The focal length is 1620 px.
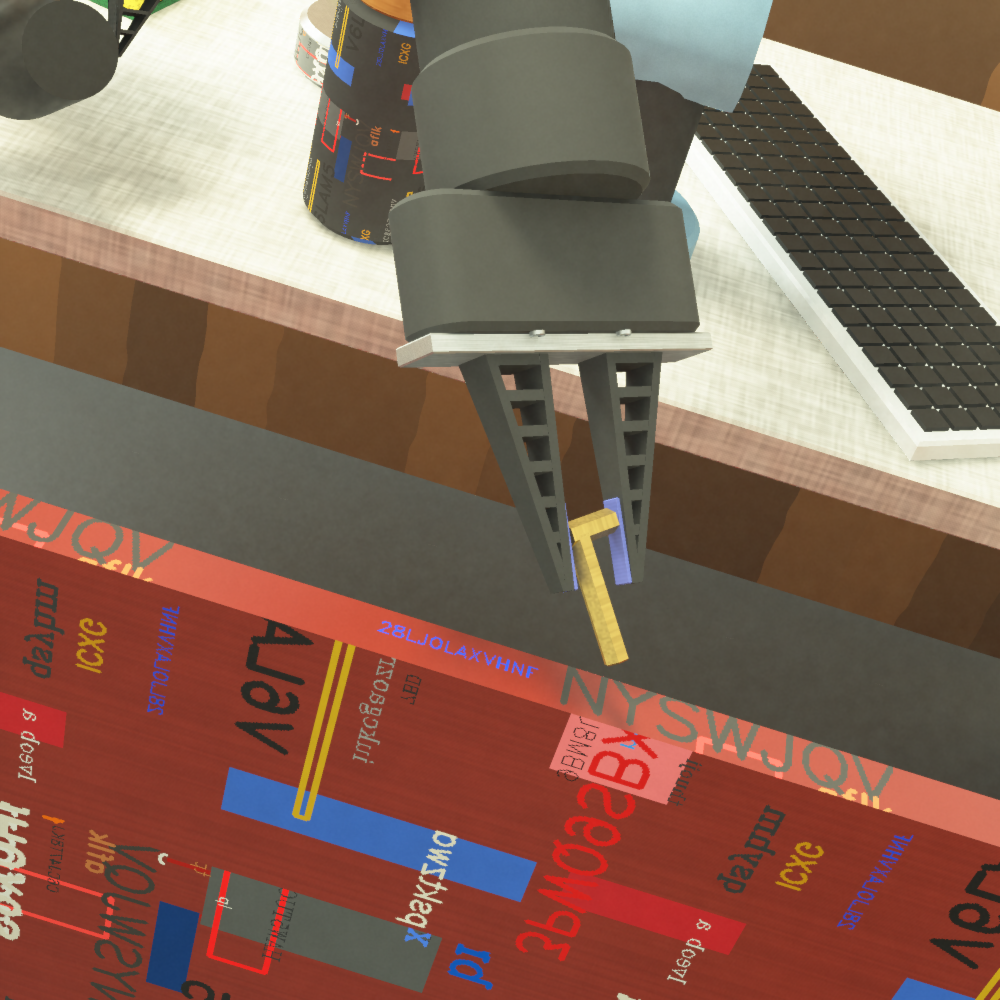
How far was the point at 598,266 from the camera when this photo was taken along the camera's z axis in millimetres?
500

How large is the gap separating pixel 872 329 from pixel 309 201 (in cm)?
33.4

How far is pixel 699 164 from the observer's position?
1.068m

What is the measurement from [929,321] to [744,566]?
843 millimetres

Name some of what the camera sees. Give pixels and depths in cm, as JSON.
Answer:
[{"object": "keyboard", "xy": [855, 270], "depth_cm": 99.9}, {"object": "hex key", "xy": [595, 582], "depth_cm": 49.4}]

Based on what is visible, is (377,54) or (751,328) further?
(751,328)

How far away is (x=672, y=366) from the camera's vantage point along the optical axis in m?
0.898

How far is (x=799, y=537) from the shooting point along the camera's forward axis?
1.754m

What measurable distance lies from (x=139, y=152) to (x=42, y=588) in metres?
0.479

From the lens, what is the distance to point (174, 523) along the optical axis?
1654mm

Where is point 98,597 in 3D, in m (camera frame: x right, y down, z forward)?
(-0.127, 0.031, 0.514)

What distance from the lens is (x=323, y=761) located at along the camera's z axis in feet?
1.777

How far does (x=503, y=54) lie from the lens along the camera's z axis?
0.478 metres

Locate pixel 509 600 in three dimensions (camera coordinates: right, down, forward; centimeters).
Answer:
(1.0, 10.5, 168.7)

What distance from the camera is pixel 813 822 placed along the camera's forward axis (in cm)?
51.6

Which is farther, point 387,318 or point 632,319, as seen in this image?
point 387,318

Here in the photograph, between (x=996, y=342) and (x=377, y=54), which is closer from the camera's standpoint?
(x=377, y=54)

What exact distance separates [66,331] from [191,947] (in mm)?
1253
